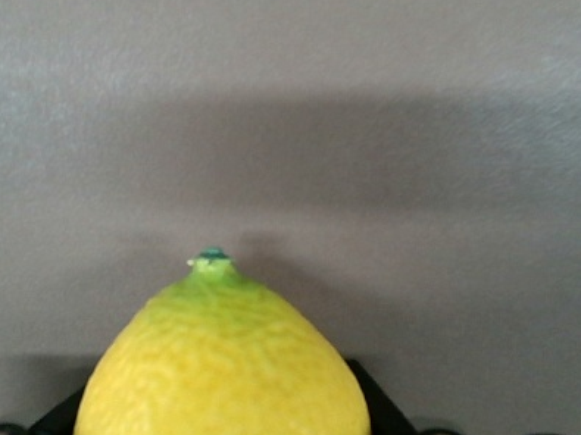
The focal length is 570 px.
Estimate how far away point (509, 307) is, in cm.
15.1
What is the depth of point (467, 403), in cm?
15.3
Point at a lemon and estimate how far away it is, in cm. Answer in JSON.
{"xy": [222, 415], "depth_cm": 9.5}
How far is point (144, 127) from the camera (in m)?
0.142
